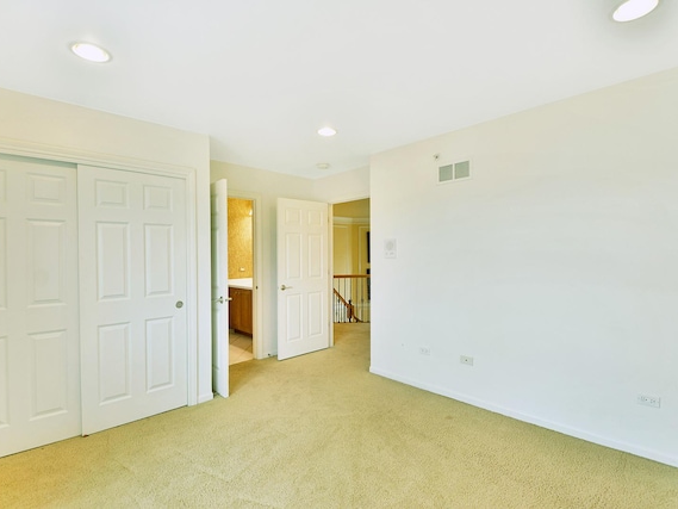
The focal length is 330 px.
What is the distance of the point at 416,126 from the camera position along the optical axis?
2.98 meters

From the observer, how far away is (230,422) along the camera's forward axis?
272cm

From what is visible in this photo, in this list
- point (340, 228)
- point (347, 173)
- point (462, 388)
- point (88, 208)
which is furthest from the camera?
point (340, 228)

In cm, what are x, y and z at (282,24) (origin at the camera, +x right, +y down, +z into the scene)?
(-28, -115, 164)

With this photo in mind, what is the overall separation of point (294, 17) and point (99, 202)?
2.11m

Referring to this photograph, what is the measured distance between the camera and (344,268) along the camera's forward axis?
9.32 meters

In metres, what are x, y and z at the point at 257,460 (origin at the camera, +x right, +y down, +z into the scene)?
(-0.54, 1.39, 2.20)

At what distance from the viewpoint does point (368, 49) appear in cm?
183

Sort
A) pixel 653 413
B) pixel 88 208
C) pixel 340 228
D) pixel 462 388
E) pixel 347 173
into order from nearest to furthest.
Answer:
pixel 653 413 → pixel 88 208 → pixel 462 388 → pixel 347 173 → pixel 340 228

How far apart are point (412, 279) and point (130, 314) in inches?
103

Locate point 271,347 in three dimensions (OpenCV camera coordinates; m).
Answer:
(-0.93, 1.27, 4.48)

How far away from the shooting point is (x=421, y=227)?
334cm

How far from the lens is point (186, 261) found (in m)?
3.03

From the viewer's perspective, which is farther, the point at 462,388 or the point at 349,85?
the point at 462,388

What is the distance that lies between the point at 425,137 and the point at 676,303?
90.8 inches

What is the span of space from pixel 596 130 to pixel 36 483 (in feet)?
14.3

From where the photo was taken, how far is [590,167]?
2358 mm

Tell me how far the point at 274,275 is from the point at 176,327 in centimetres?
165

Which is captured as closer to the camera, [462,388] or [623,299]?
[623,299]

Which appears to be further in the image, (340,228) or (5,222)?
(340,228)

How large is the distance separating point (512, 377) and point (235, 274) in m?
5.12

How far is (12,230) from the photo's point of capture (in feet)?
7.57

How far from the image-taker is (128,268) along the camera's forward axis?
2.74m
